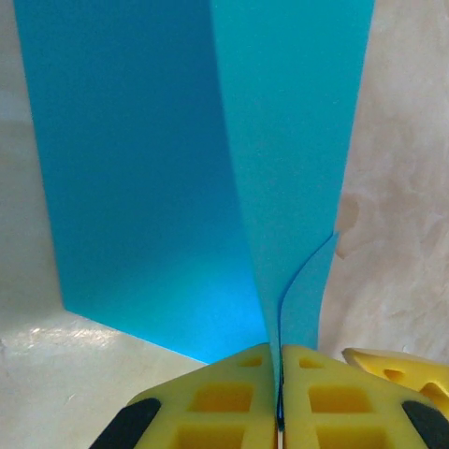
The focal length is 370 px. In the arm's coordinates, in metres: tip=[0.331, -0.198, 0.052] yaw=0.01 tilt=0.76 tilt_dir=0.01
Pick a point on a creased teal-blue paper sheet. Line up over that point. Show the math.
Creased teal-blue paper sheet: pixel (208, 81)
Where the gripper would land: (200, 295)
Gap right in the image ≈ -0.002 m
Gap up in the image ≈ 0.065 m
Image right, in the arm's axes = (cos(yaw), sin(yaw)) = (cos(0.01), sin(0.01)) = (1.000, 0.010)
Image up, in the arm's axes = (-sin(yaw), cos(yaw)) = (-0.010, 1.000)
Move = gap right * image right + gap up * image up = -0.002 * (1.000, 0.010) + 0.065 * (-0.010, 1.000) = (-0.003, 0.065) m
Goal = tip + move = (0.331, -0.198) + (-0.003, 0.065) = (0.328, -0.133) m
Length of the move = sqrt((-0.003)^2 + 0.065^2) = 0.065 m
Lined up to begin with (within 0.02 m)? 0.065 >= 0.02, so no
